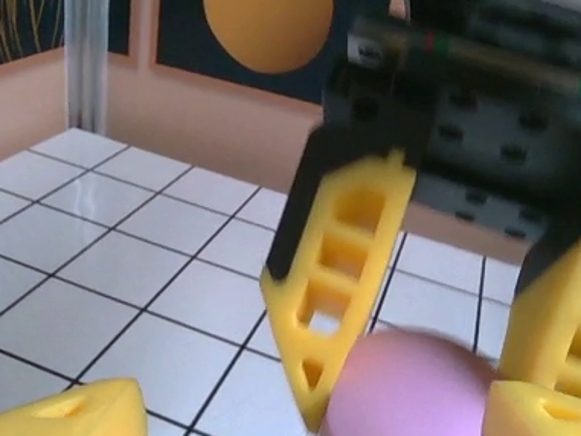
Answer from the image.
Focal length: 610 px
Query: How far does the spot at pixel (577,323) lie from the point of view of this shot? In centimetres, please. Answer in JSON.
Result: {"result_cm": 12.6}
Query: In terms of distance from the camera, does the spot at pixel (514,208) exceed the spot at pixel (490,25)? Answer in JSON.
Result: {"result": true}
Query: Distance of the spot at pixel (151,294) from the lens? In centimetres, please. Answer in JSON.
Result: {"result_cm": 58.3}
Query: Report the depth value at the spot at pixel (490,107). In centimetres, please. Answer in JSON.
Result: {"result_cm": 13.5}
